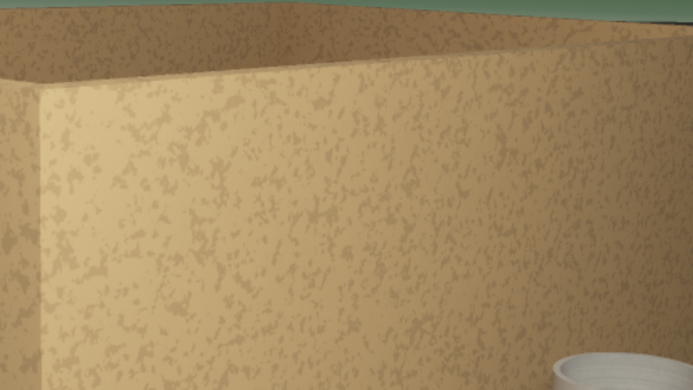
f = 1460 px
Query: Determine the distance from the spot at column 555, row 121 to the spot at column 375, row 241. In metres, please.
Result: 0.147
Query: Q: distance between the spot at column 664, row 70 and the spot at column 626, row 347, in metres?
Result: 0.150
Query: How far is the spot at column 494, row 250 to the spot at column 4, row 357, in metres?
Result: 0.269
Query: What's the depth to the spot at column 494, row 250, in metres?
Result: 0.669
